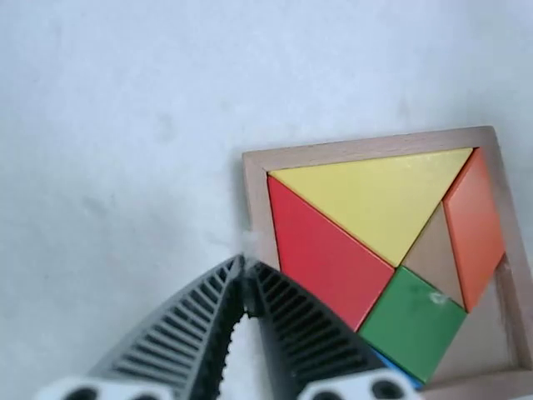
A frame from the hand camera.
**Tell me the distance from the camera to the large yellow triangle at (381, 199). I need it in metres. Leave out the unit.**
0.160

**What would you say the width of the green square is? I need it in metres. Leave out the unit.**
0.034

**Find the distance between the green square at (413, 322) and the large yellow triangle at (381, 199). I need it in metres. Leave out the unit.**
0.052

